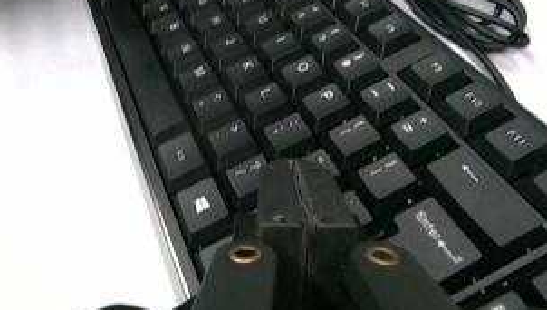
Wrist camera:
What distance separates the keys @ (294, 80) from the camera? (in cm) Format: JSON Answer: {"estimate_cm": 15.7}
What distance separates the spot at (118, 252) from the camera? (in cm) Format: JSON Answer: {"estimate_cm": 14.7}
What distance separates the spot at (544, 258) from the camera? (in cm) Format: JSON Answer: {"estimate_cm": 11.0}
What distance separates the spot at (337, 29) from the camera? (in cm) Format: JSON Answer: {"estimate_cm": 16.9}
